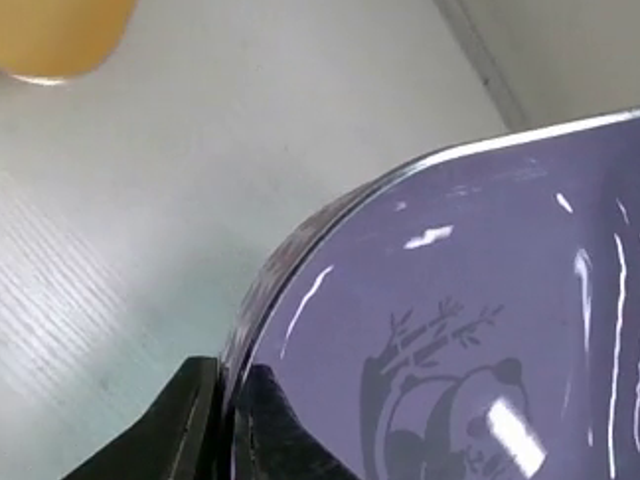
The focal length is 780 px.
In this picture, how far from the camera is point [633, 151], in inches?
roughly 8.3 inches
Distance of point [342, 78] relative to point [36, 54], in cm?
roughly 20.2 centimeters
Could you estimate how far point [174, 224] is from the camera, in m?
roughly 0.410 meters
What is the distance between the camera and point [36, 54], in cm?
roughly 36.2 centimeters
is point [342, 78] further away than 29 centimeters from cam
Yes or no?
yes
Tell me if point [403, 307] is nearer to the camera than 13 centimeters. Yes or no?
no
